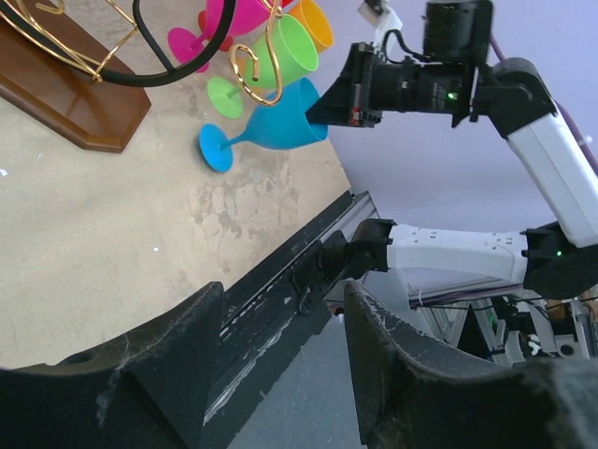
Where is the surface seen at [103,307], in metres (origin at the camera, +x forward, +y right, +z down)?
(0.376, -0.210, 0.083)

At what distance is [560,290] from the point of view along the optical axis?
0.48 m

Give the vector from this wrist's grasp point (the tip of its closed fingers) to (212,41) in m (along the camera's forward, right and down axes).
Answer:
(0.184, -0.076, -0.196)

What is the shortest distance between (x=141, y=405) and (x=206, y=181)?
19.03 inches

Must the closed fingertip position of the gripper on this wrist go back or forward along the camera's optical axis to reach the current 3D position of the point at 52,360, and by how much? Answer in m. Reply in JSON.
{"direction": "forward", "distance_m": 0.183}

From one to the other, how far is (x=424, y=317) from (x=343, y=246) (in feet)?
1.56

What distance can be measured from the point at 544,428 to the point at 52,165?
45.1 cm

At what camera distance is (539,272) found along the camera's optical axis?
47.8 cm

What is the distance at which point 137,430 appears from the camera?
6.9 centimetres

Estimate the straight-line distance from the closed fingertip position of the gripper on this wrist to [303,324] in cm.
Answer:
46.8

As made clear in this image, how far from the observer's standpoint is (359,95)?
1.469 feet

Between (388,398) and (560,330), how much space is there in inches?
36.49

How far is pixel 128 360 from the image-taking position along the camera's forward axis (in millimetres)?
70

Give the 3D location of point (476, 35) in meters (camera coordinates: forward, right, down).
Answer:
(0.381, 0.183, -0.204)

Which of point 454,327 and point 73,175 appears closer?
point 73,175

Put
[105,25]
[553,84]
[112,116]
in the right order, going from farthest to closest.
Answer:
[553,84], [105,25], [112,116]

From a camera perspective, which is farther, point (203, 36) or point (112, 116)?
point (203, 36)

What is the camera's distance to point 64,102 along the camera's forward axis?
384 millimetres

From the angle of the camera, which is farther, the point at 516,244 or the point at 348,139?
the point at 348,139

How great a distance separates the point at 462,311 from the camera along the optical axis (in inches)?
48.88

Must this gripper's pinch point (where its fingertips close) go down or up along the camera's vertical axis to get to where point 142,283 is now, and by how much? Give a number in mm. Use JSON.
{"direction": "down", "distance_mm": 40}

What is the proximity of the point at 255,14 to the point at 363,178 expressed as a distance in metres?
0.49

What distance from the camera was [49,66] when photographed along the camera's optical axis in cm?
38.1

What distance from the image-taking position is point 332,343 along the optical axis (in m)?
0.64

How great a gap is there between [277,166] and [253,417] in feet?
1.34

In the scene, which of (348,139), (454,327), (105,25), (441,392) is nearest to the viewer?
(441,392)

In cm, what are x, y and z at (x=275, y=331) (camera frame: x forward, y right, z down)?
(54.8, -4.3, 15.7)
